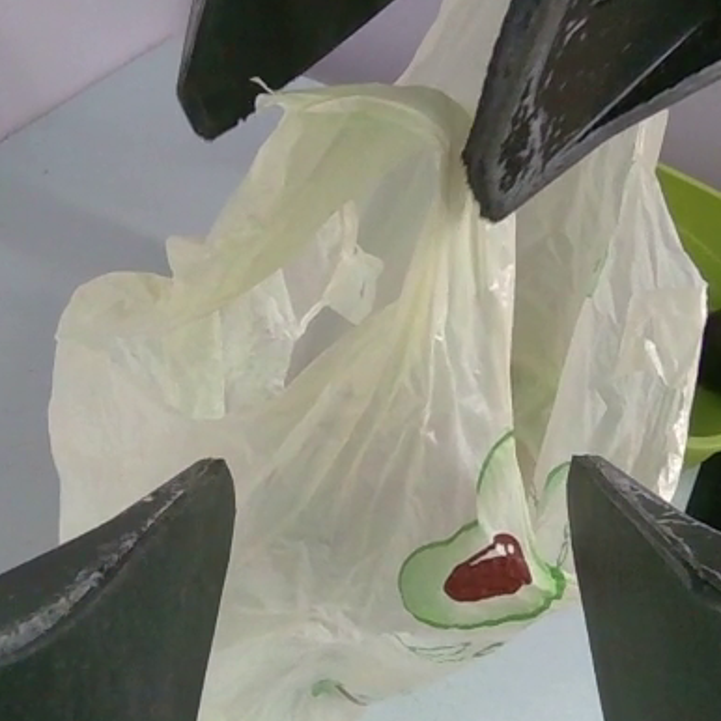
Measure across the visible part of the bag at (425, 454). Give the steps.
True span ~ 11.8 cm
Edges: (240, 189), (539, 616)
Span in pixels = sqrt((539 - 240)**2 + (616 - 189)**2) = 521 px
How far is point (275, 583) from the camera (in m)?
0.187
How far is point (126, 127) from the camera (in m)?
0.807
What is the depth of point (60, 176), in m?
0.748
